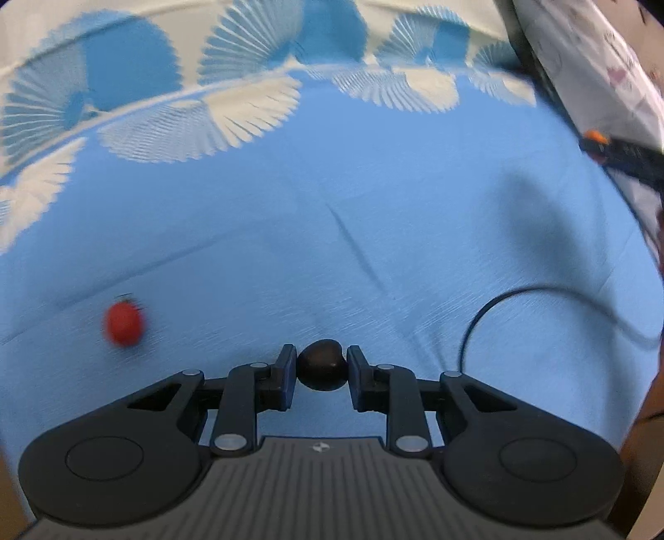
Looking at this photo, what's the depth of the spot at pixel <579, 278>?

25.6 cm

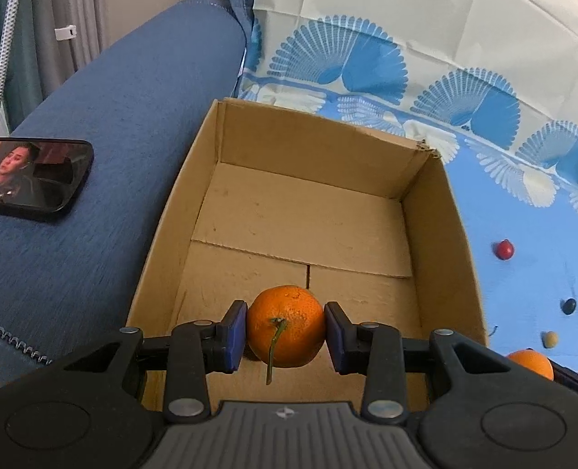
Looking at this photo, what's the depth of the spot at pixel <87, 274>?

21.7 cm

